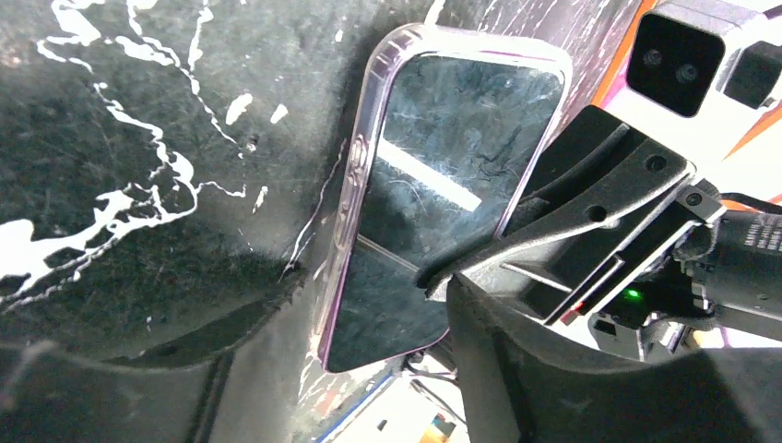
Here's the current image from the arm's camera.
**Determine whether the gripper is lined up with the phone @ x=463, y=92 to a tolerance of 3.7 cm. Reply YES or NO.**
NO.

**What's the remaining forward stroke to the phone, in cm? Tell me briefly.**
Something like 1.9 cm.

